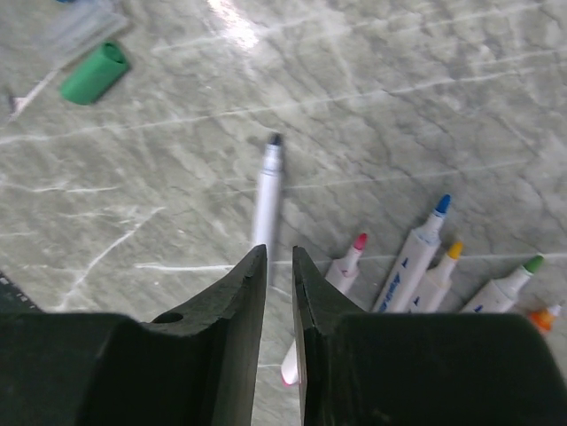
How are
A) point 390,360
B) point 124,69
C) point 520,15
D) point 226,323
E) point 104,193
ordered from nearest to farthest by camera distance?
point 390,360 < point 226,323 < point 520,15 < point 124,69 < point 104,193

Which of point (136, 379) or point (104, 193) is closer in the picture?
point (136, 379)

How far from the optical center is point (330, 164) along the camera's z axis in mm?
146

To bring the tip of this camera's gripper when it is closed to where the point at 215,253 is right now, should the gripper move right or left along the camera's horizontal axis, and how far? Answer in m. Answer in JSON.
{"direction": "left", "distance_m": 0.034}

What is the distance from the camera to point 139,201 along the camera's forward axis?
0.178m

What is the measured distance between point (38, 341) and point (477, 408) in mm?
40

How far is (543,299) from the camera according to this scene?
0.499 ft

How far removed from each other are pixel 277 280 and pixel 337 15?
0.122 meters

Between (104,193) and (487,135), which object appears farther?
(104,193)

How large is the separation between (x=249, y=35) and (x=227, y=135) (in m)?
0.041

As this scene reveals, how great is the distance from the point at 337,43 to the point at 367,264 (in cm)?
9.6

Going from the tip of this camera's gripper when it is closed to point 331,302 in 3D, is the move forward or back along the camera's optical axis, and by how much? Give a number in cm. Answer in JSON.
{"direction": "back", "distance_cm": 6.2}

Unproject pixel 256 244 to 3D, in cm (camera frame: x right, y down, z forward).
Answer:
(-1.6, 1.6, 17.0)

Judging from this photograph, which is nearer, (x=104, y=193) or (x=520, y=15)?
(x=520, y=15)

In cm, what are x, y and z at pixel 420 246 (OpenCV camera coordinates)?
(5.4, 1.5, 14.5)

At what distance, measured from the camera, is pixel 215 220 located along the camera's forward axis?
172 millimetres

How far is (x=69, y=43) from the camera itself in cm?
14.0

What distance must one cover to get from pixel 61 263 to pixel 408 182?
209 mm

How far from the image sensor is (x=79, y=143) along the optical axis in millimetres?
169

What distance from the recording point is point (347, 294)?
175 mm

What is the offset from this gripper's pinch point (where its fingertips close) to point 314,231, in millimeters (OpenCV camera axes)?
(17, -9, 13)

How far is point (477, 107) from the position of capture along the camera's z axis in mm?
123

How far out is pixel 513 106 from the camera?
12.1cm

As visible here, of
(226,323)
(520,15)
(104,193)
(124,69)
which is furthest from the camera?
(104,193)

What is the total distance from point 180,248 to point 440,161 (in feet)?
0.441

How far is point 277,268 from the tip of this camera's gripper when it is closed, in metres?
0.031

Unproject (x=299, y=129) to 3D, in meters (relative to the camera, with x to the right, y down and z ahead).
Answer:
(0.004, -0.033, 0.142)
